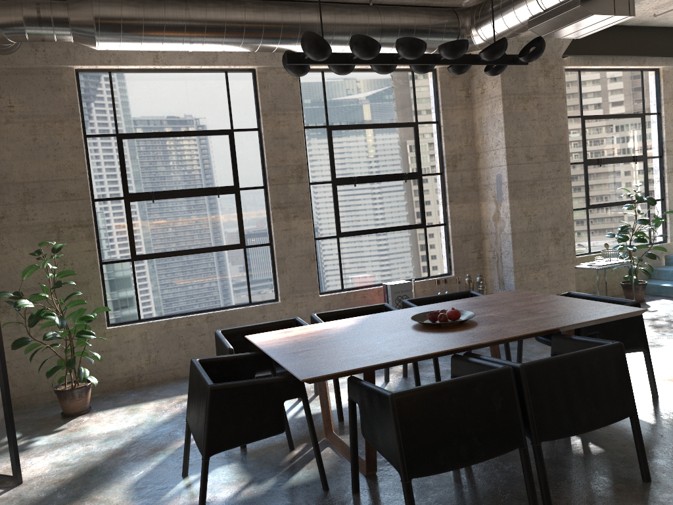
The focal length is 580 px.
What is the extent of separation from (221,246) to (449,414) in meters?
3.95

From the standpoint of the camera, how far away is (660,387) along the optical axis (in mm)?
4481

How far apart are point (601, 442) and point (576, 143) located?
17.4 feet

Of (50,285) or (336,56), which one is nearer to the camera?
(336,56)

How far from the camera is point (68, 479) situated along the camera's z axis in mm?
3813

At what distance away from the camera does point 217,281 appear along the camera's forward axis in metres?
6.21

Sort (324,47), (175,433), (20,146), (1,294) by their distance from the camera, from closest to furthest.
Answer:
(324,47), (175,433), (1,294), (20,146)

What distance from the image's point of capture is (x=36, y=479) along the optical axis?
3870mm

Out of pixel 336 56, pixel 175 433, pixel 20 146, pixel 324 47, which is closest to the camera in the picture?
pixel 324 47

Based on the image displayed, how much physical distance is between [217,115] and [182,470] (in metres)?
3.74

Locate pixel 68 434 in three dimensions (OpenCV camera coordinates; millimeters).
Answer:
(-2148, 1454, 4663)

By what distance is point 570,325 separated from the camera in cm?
359

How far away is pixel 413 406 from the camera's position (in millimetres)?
2705

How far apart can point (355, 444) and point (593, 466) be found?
4.52ft

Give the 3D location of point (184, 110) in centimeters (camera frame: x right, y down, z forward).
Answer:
(-157, -146, 602)

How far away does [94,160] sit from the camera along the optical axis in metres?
5.72

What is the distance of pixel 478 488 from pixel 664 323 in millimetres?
4280

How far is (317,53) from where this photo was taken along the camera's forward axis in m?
3.35

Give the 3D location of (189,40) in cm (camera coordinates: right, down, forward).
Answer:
(-134, -193, 530)

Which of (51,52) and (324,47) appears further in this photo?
(51,52)

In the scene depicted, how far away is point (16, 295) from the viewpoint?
4977mm

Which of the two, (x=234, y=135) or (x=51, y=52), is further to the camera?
(x=234, y=135)

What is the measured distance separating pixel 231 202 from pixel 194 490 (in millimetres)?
3375
